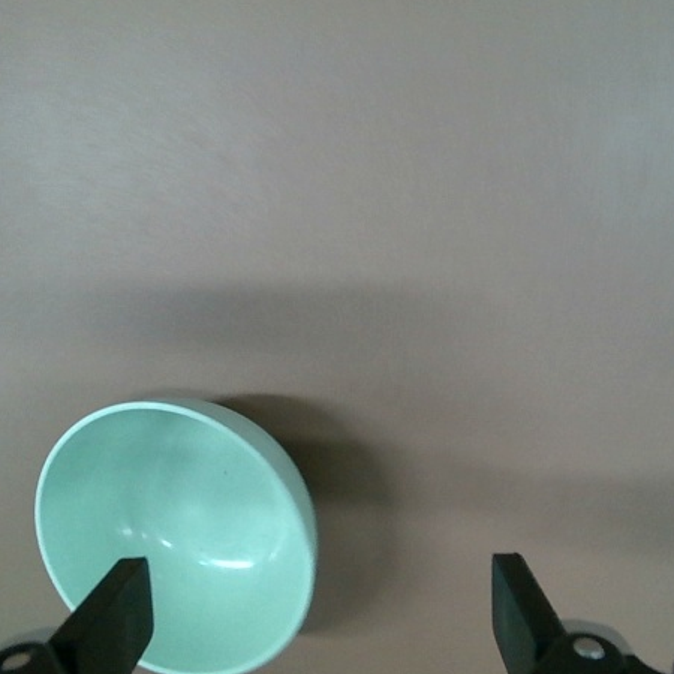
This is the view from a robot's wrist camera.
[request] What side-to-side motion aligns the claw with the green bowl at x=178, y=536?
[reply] That's 86 mm to the left.
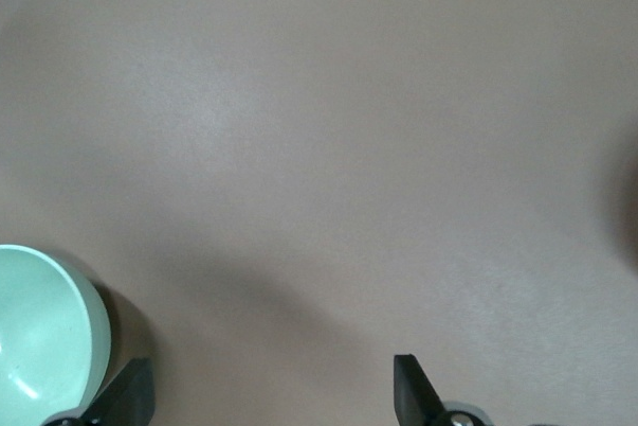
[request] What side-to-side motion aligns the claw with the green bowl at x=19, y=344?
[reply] That's 198 mm to the left.
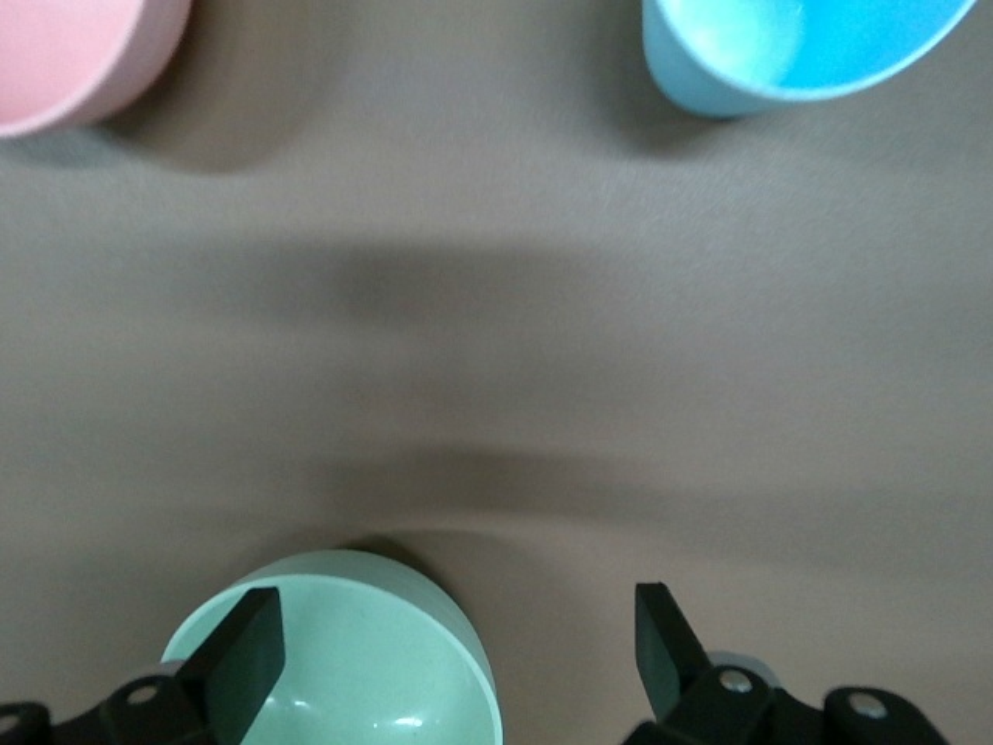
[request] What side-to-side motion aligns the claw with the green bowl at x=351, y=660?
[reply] That's 56 mm to the left.
